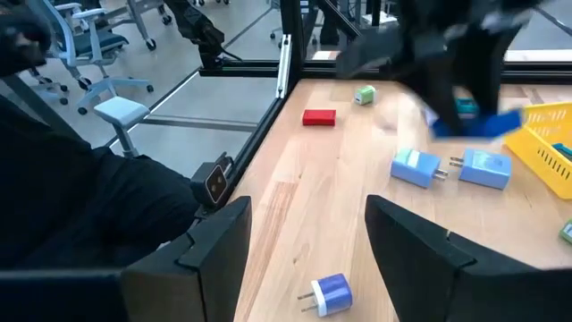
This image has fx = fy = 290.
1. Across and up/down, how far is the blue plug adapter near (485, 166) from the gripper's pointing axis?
The sideways and vertical offset from the gripper's axis to the blue plug adapter near (485, 166) is 257 millimeters to the right and 88 millimeters down.
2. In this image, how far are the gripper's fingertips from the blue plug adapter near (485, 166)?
The distance from the fingertips to the blue plug adapter near (485, 166) is 377 millimeters.
